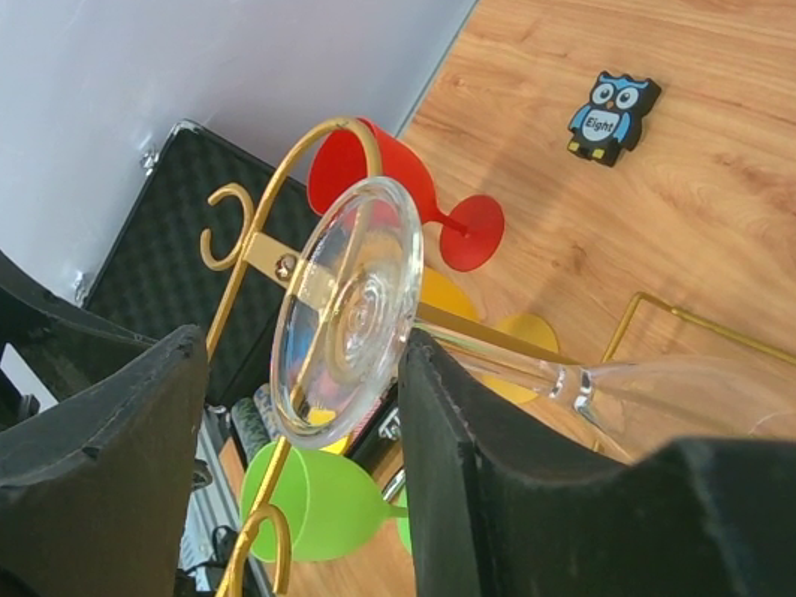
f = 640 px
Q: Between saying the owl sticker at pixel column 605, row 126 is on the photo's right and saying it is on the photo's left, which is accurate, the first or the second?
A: the first
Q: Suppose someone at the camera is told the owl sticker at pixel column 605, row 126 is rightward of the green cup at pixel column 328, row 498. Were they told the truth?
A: yes
